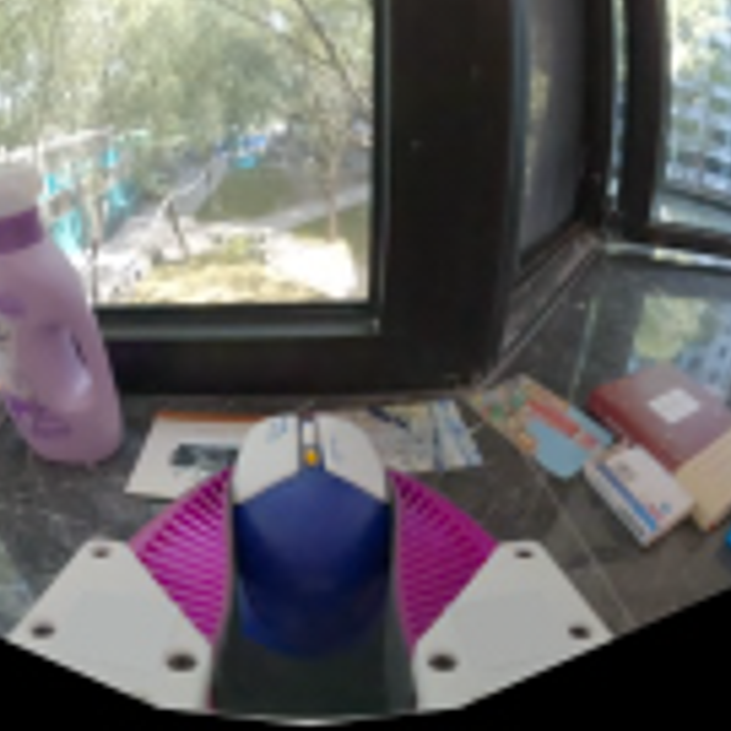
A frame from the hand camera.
**Question:** The surface at x=89, y=251: less than 59 centimetres from camera? Answer in JSON.
**Answer:** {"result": true}

**Question:** Give me the range from the camera to the surface at x=268, y=695. Answer in centimeters. A rough figure will do. Answer in JSON.
**Answer:** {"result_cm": 23}

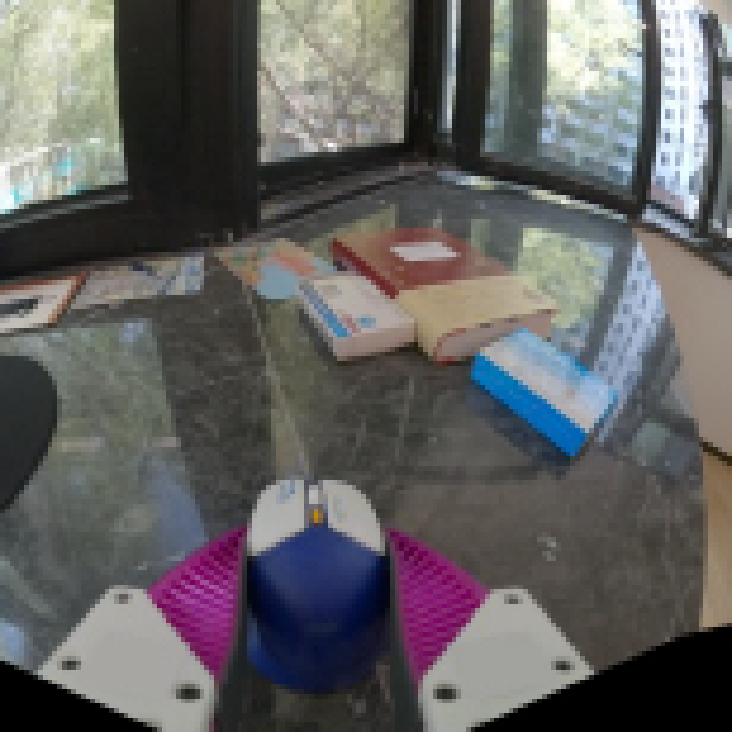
**Question:** The surface at x=477, y=316: less than 70 centimetres from camera? Answer in JSON.
**Answer:** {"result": true}

**Question:** Give me the range from the camera to the surface at x=187, y=206. Answer in centimeters. A rough figure will do. Answer in JSON.
**Answer:** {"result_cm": 44}

